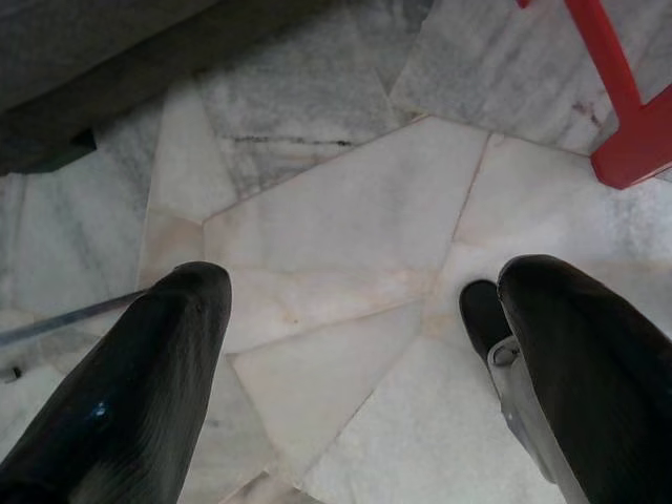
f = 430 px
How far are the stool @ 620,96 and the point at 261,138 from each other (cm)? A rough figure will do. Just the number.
50
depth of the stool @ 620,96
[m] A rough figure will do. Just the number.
0.48
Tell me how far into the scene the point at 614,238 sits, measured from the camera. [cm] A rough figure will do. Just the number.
59
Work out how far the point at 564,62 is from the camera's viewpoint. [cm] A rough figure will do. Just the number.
59
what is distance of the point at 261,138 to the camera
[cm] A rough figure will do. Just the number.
70
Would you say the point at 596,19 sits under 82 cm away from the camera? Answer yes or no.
yes
